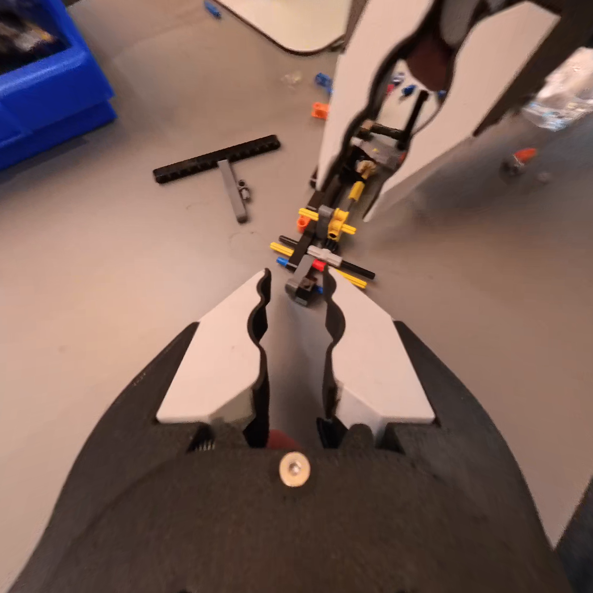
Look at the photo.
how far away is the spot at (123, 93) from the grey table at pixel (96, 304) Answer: ~193 millimetres
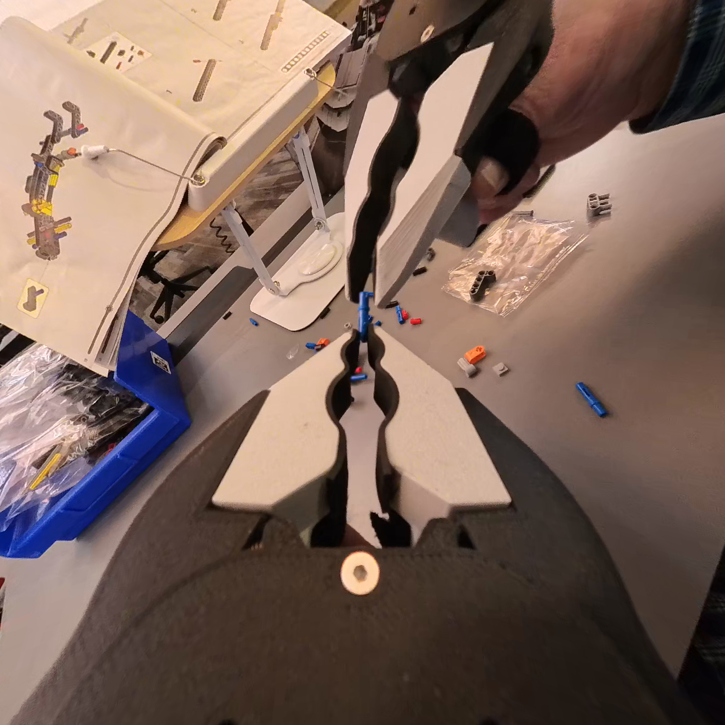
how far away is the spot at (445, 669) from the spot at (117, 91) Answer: ~419 millimetres
